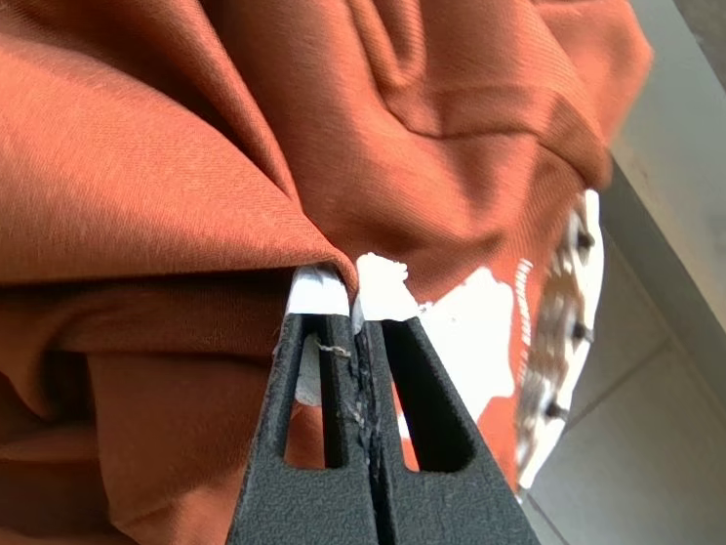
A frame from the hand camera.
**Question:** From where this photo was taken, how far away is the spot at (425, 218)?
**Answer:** roughly 140 millimeters

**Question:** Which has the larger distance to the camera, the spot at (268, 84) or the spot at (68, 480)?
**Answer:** the spot at (68, 480)

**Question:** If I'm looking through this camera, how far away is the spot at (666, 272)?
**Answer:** roughly 657 millimeters

